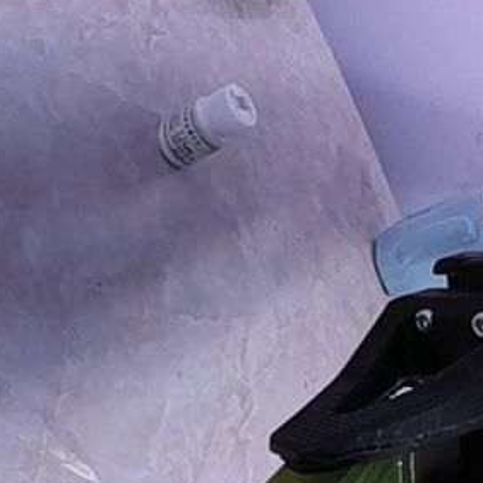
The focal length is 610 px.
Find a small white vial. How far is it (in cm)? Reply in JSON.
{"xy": [196, 131], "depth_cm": 31.3}
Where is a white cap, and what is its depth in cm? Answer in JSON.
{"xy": [226, 113], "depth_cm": 30.2}
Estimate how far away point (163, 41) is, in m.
0.364
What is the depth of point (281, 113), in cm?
45.7
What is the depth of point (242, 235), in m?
0.366
